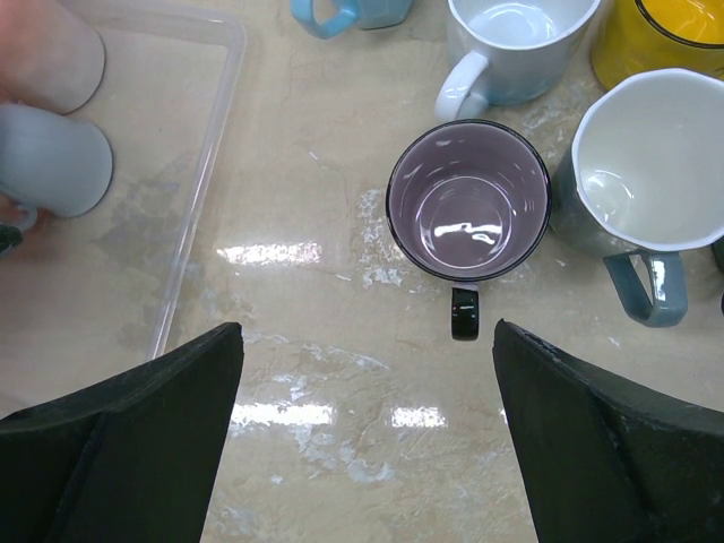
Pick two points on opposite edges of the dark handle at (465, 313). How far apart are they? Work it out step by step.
Physical size ≈ 3.0 cm
Opposite edges: (465, 289), (465, 339)
Size in the image = 339 - 289 = 50 px
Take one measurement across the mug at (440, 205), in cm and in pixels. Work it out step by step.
Physical size ≈ 8.7 cm
Opposite edges: (391, 173), (523, 260)
Size in the image = sqrt((523 - 391)^2 + (260 - 173)^2) = 158 px
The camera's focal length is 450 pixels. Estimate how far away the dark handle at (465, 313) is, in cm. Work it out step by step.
Depth = focal length * physical size / size in the image = 450 * 3.0 / 50 = 27.0 cm
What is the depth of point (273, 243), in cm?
35.3
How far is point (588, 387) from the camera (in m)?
0.088
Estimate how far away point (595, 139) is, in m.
0.229
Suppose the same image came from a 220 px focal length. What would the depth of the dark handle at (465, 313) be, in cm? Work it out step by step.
Depth = focal length * physical size / size in the image = 220 * 3.0 / 50 = 13.2 cm
